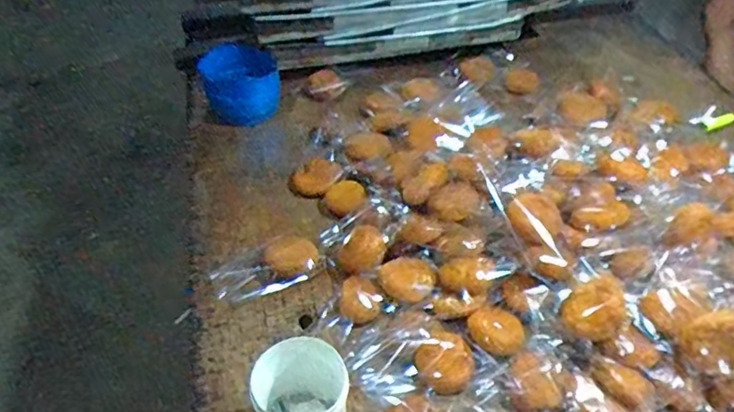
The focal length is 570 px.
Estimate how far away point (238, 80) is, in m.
1.155
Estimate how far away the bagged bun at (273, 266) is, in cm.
90.4
